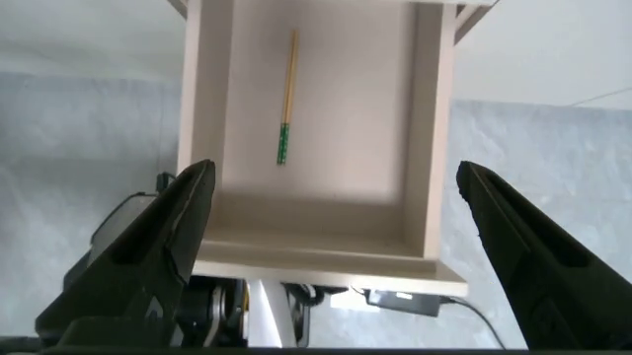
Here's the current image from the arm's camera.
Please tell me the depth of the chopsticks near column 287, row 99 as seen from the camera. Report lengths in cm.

I'd estimate 59 cm.

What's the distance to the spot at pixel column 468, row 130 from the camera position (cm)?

It's 92 cm away.

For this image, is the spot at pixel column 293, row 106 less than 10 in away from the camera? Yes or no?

no

